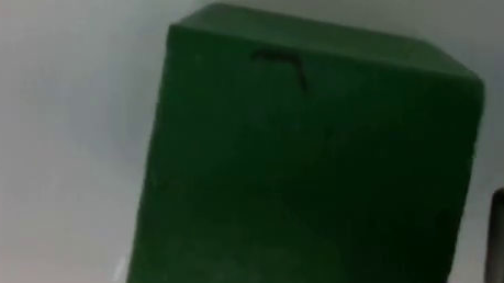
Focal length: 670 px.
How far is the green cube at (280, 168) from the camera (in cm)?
10.3
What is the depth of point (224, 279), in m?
0.104
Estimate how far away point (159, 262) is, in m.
0.105
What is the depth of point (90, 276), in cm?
16.2
